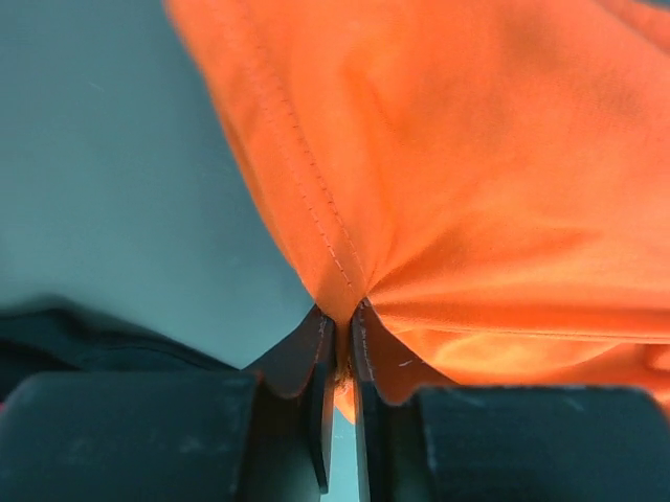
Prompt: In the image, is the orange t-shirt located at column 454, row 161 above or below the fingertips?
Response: above

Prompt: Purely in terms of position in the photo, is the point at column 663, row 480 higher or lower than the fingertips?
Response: lower

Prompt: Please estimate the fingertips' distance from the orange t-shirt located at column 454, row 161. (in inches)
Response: 2.5 inches

